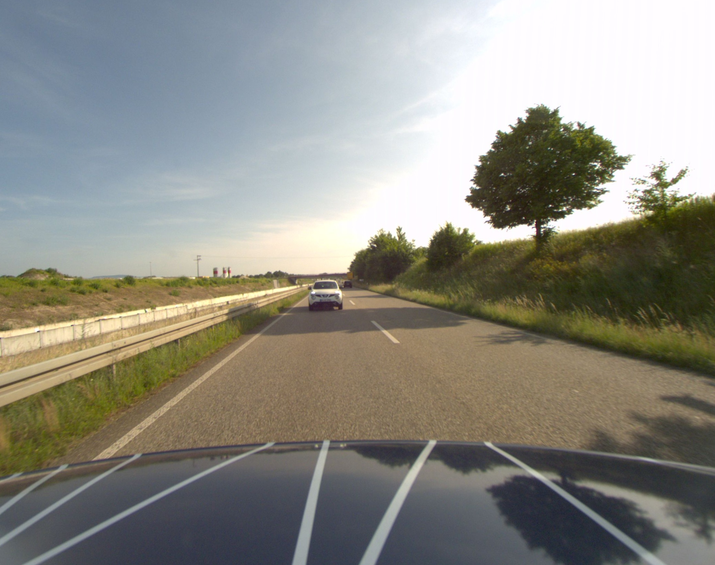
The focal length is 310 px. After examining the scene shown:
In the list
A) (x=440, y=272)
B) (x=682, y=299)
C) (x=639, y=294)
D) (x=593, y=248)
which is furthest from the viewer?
(x=440, y=272)

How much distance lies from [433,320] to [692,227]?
9418 mm

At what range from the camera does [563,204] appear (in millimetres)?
17414

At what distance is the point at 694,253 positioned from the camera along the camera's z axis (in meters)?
11.1

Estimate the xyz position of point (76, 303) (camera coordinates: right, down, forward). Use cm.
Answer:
(-4704, 357, 4804)

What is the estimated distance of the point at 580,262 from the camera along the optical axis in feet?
49.2

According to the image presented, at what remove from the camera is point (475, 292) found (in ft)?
64.1

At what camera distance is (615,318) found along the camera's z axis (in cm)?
1049

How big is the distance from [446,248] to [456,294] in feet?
37.2

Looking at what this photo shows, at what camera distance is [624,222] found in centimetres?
1638

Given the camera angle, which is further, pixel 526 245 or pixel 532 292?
pixel 526 245

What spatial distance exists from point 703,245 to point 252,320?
14585mm

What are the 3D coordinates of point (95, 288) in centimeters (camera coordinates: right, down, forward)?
(-5291, 123, 5826)

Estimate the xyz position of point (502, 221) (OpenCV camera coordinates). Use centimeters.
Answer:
(825, -351, 1908)

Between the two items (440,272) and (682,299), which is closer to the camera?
(682,299)

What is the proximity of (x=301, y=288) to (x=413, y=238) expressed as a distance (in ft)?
75.3

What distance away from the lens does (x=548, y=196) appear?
17.3 metres

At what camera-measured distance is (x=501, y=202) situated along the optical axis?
18.5 meters

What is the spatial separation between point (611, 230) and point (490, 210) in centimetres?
552

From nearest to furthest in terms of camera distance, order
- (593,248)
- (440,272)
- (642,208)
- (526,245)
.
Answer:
(642,208) < (593,248) < (526,245) < (440,272)

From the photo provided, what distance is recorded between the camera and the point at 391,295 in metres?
28.7

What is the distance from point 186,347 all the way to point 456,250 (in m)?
29.5
